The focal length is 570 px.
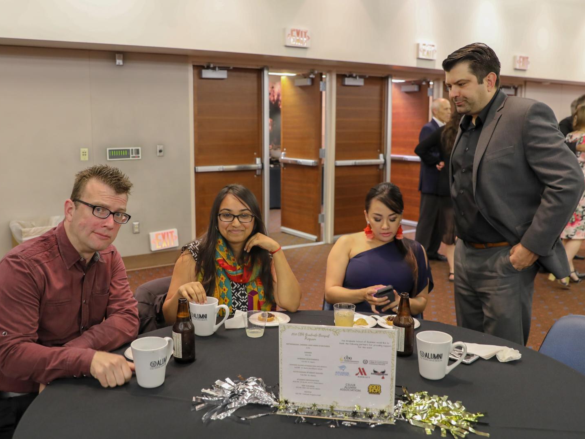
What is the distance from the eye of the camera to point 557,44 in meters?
8.34

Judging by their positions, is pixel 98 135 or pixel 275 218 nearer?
pixel 98 135

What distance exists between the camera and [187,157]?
6.07 m

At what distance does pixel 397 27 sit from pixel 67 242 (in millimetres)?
5697

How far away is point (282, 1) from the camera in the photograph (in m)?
5.85

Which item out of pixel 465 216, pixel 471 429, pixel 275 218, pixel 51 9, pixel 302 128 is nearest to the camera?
pixel 471 429

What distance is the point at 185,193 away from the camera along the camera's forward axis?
6.12 m

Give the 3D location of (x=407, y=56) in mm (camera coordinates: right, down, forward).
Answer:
(1377, -1949, 6737)

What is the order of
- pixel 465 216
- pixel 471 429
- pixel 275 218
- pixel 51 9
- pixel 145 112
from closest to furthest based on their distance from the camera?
pixel 471 429
pixel 465 216
pixel 51 9
pixel 145 112
pixel 275 218

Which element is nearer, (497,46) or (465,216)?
(465,216)

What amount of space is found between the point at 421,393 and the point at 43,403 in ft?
3.22

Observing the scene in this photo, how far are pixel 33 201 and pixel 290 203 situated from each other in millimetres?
3425

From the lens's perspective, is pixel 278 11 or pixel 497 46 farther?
pixel 497 46

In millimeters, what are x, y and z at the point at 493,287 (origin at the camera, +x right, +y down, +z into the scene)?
(866, 291, 2419)

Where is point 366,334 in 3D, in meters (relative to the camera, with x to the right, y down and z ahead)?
(0.18, 0.28, 1.39)

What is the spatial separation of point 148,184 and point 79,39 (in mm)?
1564

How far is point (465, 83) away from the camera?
2.32 m

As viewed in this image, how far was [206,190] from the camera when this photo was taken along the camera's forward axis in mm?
6337

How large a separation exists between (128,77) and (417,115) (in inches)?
165

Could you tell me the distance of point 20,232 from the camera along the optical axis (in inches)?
198

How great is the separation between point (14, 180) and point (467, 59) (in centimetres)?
439

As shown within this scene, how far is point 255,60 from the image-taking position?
6.18 m

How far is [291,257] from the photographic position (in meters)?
6.40
